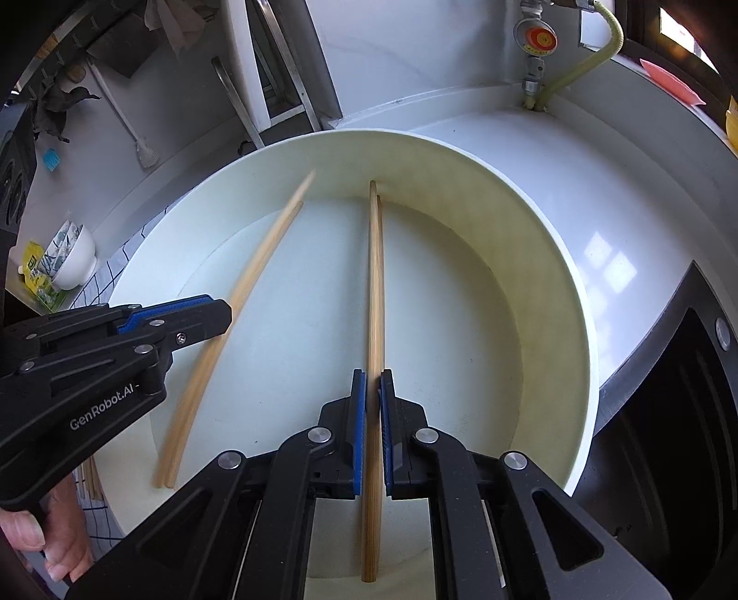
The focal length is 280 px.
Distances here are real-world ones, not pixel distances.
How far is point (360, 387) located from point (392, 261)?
3.71 inches

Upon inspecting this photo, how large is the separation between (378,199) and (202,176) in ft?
1.161

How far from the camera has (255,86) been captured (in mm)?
184

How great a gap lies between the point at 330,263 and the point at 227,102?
0.441 m

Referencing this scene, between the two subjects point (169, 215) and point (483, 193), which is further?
point (169, 215)

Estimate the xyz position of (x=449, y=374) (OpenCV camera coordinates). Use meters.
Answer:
(0.041, 0.030, 0.140)

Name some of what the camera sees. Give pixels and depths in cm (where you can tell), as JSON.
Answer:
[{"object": "basin", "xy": [544, 240], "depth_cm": 10.3}, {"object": "white worktop", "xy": [614, 185]}]

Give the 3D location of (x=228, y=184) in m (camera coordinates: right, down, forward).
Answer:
(-0.112, -0.103, 0.188)

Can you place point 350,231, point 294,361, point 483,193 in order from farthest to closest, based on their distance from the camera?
point 350,231, point 294,361, point 483,193

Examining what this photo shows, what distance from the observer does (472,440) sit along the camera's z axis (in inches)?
4.83

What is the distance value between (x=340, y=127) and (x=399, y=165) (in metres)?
0.141

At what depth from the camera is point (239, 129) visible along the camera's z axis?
1.303 feet

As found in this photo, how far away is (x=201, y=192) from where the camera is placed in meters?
0.180

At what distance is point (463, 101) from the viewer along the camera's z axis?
27.4 centimetres

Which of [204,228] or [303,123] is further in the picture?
[303,123]

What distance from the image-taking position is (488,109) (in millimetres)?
291

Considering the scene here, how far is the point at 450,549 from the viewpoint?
1.56 inches

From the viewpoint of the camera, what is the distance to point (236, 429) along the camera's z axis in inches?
5.74
